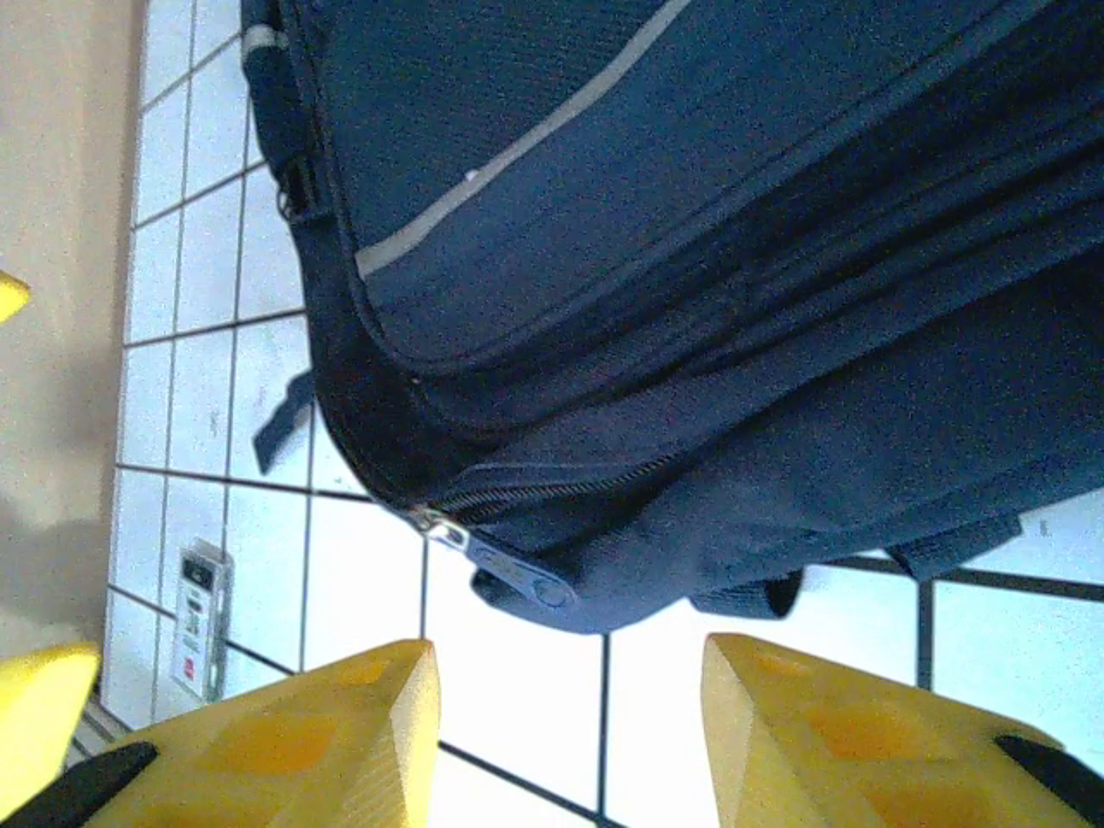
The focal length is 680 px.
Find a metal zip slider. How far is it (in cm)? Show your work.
Pixel: (535, 582)
Edge pixels: (413, 517), (573, 603)
Size in the image = √((573 - 413)² + (603 - 517)²) = 182 px
True size ≈ 4.7 cm
Distance from the camera = focal length × true size / size in the image = 680 × 4.7 / 182 = 17.6 cm
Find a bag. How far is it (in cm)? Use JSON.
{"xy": [702, 297], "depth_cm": 15.6}
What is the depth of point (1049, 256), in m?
0.114
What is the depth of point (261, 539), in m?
0.400
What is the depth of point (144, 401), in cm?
53.5
